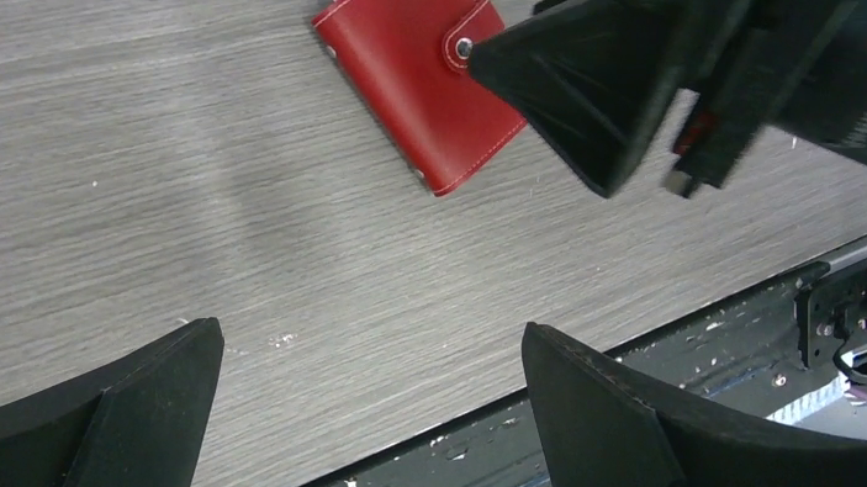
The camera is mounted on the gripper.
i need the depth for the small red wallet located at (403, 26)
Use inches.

9.7 inches

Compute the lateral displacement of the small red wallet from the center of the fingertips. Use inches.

0.6 inches to the right

